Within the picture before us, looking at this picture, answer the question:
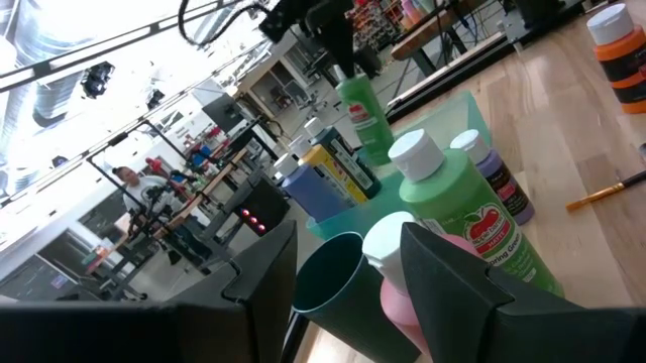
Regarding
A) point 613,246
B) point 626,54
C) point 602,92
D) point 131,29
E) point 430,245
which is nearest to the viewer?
point 430,245

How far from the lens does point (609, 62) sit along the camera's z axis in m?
0.295

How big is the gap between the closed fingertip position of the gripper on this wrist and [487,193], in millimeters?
123

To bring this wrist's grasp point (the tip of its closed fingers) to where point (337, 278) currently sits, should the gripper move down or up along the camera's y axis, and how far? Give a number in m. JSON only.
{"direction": "down", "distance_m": 0.069}

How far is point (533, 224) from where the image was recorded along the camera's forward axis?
0.296 m

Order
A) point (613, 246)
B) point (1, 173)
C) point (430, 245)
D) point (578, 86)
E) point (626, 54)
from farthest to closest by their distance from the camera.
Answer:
point (1, 173) > point (578, 86) > point (626, 54) > point (613, 246) > point (430, 245)

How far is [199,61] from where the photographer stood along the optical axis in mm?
4357

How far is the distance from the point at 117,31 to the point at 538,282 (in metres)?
3.412

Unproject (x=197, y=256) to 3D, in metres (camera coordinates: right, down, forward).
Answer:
(-1.283, 0.717, 3.264)

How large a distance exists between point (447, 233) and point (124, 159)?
4013mm

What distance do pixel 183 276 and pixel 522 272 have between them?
386.2 cm

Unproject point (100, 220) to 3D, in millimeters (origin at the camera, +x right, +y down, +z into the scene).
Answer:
(-2501, 392, 3600)

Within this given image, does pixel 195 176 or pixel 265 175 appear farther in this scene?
pixel 265 175

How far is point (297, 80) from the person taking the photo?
4.991 metres

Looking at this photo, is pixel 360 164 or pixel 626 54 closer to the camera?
pixel 626 54

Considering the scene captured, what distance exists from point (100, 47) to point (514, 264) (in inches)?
135.16

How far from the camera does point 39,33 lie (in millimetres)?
2517

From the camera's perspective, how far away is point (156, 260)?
3.553 metres

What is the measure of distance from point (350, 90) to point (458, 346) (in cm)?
42.9

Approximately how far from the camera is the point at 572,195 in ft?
0.949

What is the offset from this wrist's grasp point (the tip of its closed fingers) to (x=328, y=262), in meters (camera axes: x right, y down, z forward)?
(-0.007, 0.053, 0.196)

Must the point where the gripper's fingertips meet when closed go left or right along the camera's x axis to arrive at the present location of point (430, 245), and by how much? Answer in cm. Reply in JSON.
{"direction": "right", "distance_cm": 1.8}

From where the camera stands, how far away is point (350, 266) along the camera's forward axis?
12.02 inches

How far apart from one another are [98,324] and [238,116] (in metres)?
3.675

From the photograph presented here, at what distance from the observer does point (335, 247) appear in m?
0.303

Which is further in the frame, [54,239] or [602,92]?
[54,239]

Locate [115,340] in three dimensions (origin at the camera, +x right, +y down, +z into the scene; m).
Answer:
(-0.023, 0.017, 0.035)
